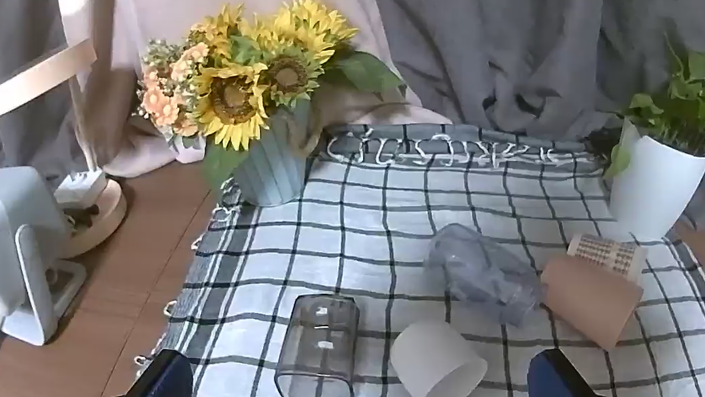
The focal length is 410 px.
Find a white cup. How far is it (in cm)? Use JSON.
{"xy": [440, 368], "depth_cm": 30.3}
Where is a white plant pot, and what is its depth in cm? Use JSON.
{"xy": [655, 188], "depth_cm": 43.2}
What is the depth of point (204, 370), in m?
0.371
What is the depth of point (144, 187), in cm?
64.3
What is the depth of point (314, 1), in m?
0.485
